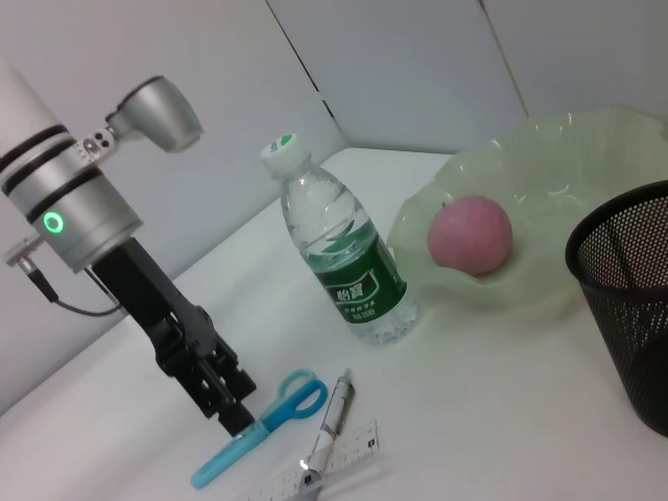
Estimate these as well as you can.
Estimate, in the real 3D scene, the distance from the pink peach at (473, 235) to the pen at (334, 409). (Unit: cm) The segment joining the pink peach at (473, 235) and the pen at (334, 409) has a length of 16.7 centimeters.
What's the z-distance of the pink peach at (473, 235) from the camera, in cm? The camera sees the pink peach at (473, 235) at a depth of 48.1 centimeters.
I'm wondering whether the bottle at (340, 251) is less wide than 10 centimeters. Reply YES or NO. YES
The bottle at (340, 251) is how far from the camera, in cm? Seen from the camera, the bottle at (340, 251) lies at a depth of 46.3 centimeters.
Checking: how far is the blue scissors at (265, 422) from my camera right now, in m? From where the picture was taken, the blue scissors at (265, 422) is about 0.492 meters away.
